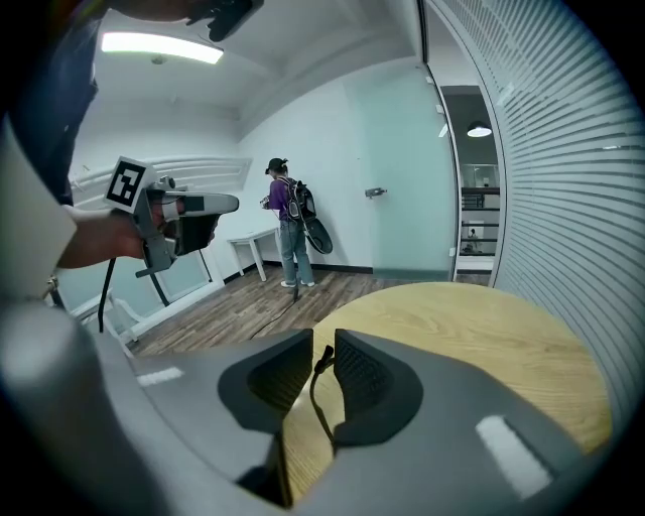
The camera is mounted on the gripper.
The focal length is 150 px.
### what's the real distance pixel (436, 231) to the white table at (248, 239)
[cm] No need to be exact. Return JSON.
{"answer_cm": 236}

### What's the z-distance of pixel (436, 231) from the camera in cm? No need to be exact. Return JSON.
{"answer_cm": 129}

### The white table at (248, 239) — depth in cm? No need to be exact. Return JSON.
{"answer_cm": 209}

